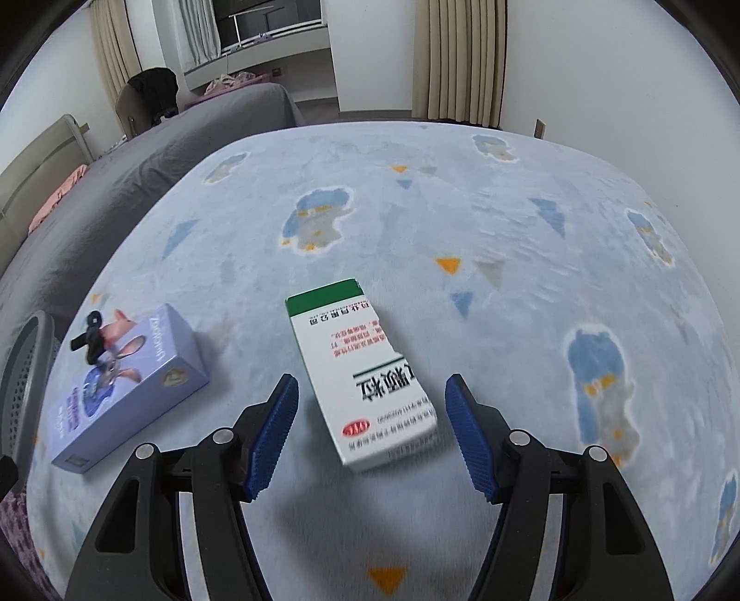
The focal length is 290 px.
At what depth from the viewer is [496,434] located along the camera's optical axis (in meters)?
0.076

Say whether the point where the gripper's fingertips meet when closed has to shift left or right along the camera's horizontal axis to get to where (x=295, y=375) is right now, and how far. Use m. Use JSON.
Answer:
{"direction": "left", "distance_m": 0.040}

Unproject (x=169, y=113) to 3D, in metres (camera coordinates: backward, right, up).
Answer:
(-1.176, -1.374, 1.373)

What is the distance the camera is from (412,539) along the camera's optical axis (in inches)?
3.52

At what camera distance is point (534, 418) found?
0.371 feet

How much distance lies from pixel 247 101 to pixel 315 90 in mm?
1665

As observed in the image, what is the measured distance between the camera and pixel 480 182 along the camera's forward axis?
0.745 feet

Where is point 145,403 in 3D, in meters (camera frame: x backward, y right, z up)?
(-0.109, -0.119, -0.046)

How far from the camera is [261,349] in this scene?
14.7cm

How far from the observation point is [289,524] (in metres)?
0.095

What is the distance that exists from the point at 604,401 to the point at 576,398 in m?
0.021

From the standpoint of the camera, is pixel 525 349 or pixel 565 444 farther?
pixel 525 349

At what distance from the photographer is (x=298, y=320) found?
0.121 meters

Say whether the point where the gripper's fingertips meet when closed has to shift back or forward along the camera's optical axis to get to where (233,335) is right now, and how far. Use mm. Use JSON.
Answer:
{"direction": "forward", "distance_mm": 24}

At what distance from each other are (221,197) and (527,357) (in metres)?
0.307

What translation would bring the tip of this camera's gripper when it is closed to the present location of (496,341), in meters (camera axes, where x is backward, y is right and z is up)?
(-0.009, 0.063, 0.023)

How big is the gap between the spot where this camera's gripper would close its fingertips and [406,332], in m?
0.037

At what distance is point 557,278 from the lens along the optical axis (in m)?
0.159

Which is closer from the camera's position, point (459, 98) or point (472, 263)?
point (472, 263)

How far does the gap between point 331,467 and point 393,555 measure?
0.049 metres

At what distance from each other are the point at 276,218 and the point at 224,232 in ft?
0.162

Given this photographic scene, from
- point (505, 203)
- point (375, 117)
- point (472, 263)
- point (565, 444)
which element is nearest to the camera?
point (565, 444)

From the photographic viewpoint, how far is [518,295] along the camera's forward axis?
153 mm

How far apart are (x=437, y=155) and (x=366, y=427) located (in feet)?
0.919

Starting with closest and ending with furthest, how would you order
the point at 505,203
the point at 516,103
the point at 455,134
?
the point at 505,203, the point at 455,134, the point at 516,103

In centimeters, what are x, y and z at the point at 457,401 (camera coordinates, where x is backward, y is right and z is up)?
(-10.0, 3.2, -3.2)

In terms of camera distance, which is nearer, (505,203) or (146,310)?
(146,310)
